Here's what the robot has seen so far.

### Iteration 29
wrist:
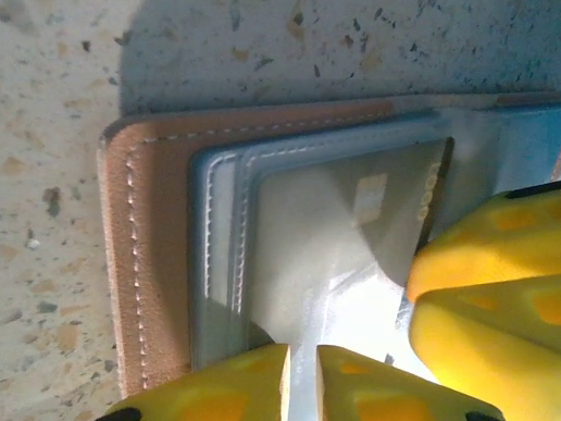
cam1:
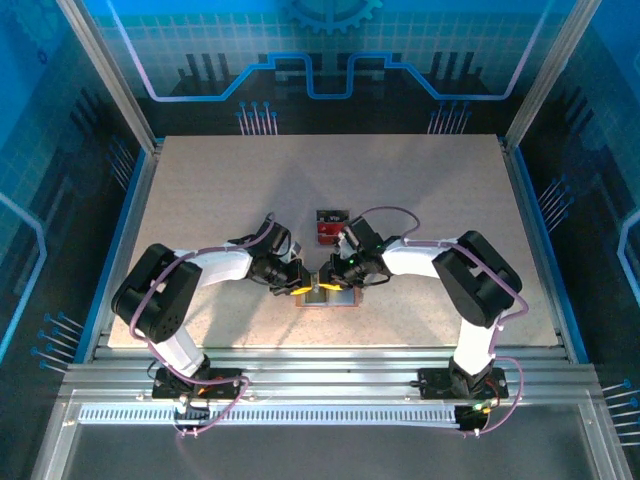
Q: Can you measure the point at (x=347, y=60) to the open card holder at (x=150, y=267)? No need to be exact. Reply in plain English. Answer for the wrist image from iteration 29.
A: Taking depth into account, the point at (x=347, y=60) and the open card holder at (x=150, y=267) are 52 millimeters apart.

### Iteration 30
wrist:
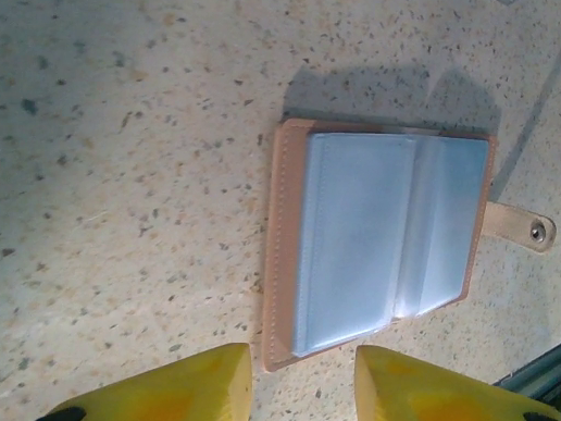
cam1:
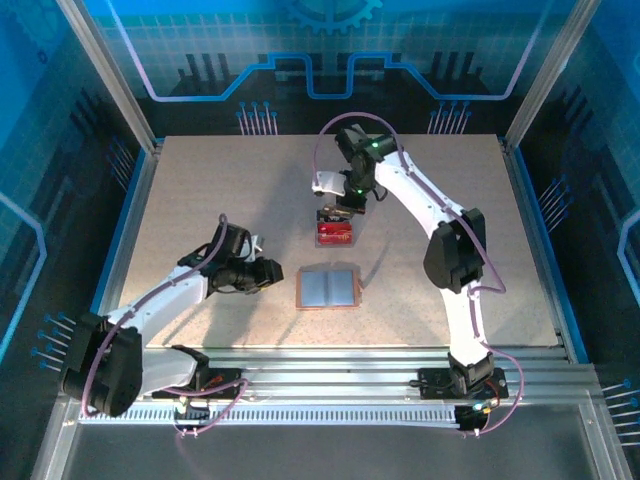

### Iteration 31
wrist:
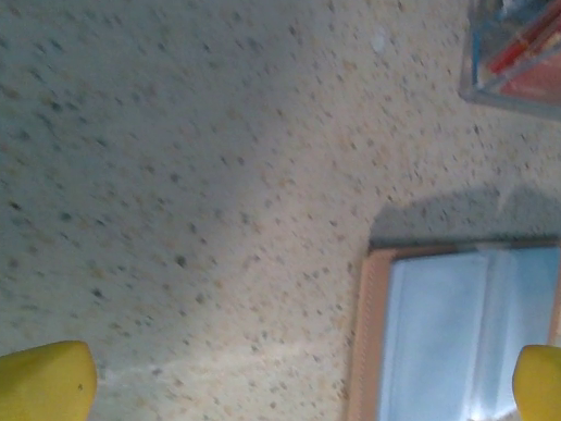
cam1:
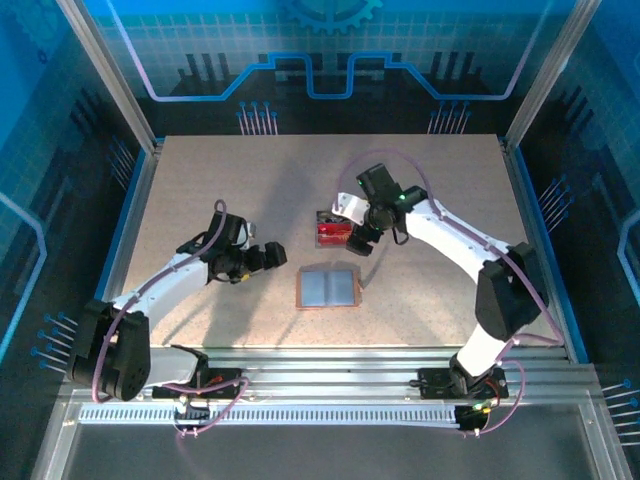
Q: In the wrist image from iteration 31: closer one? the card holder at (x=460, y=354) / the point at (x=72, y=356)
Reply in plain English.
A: Depth-wise, of the card holder at (x=460, y=354) and the point at (x=72, y=356), the nearer is the point at (x=72, y=356).
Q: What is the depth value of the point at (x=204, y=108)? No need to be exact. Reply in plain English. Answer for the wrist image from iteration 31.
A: From the lens, the point at (x=204, y=108) is about 145 millimeters away.
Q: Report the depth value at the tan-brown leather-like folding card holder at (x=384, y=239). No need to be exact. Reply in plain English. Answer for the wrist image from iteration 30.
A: The distance between the lens and the tan-brown leather-like folding card holder at (x=384, y=239) is 194 millimeters.
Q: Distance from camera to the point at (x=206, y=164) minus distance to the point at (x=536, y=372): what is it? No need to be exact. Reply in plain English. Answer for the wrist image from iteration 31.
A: The point at (x=206, y=164) is more remote from the camera than the point at (x=536, y=372) by 65 millimeters.
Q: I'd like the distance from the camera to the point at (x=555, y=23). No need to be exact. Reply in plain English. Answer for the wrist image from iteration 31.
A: The point at (x=555, y=23) lies at roughly 168 millimeters from the camera.
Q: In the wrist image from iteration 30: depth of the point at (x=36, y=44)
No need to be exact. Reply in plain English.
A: The point at (x=36, y=44) sits 111 millimeters from the camera.
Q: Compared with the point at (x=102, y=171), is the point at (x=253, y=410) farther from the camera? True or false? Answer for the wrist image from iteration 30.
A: True
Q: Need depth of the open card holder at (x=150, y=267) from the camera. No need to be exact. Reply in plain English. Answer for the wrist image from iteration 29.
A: The scene depth at the open card holder at (x=150, y=267) is 68 millimeters.
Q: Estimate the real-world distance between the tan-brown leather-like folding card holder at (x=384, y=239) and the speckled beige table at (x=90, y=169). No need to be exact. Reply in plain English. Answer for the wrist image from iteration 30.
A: The straight-line distance between the tan-brown leather-like folding card holder at (x=384, y=239) and the speckled beige table at (x=90, y=169) is 127 millimeters.
